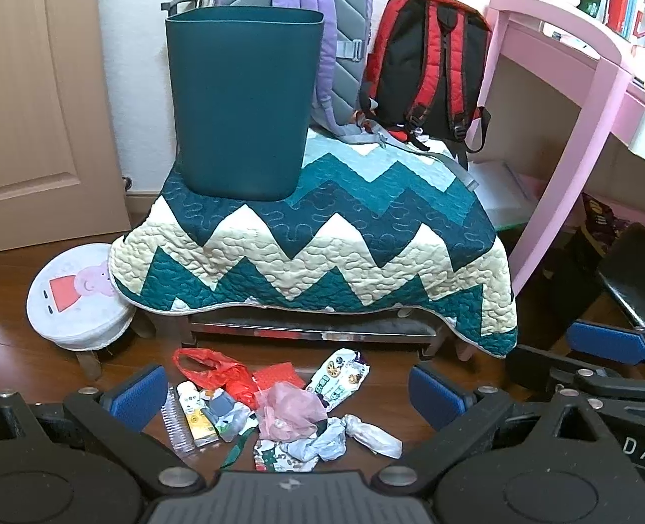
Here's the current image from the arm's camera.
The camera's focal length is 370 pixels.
> Could you check which is nearer to the camera, point 316,286 or point 424,120?
Point 316,286
> Could you check which is nearer to the camera, point 456,350 or point 416,460?
Point 416,460
> Could you check which is nearer to the camera, point 249,111 or point 438,22?
Point 249,111
> So how far away from us is point 159,339 in this picture? I need it in centimetres.
83.1 centimeters
